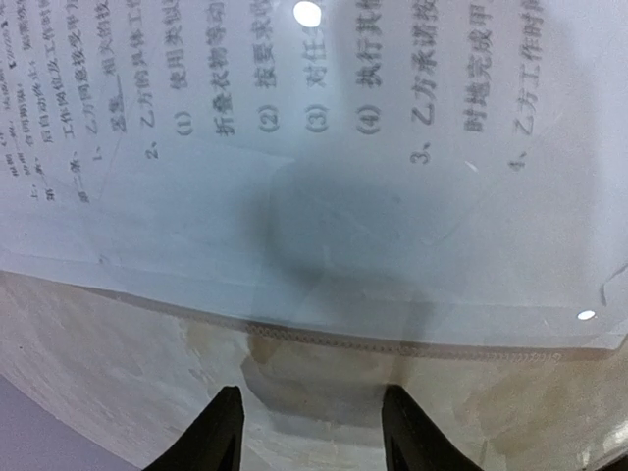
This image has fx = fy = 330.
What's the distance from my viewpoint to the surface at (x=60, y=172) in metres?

The distance between the lens and the surface at (x=60, y=172) is 0.074 metres.

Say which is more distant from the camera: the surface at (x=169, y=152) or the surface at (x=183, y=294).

Comparing the surface at (x=183, y=294) and the surface at (x=169, y=152), the more distant object is the surface at (x=183, y=294).

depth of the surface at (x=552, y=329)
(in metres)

From the lens, the surface at (x=552, y=329) is about 0.069 metres away.

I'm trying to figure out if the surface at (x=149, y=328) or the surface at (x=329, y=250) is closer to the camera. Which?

Of the two, the surface at (x=149, y=328) and the surface at (x=329, y=250), the one nearest the camera is the surface at (x=329, y=250).

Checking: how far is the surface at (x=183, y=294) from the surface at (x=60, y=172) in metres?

The Euclidean distance from the surface at (x=183, y=294) to the surface at (x=60, y=172) measures 0.050 metres.

